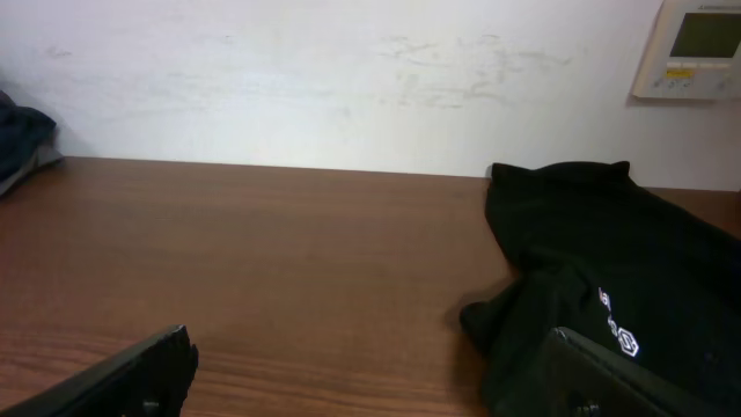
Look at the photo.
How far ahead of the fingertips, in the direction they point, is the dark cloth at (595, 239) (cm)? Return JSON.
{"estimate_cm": 32.0}
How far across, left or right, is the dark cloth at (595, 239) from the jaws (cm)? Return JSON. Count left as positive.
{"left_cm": -27.1}
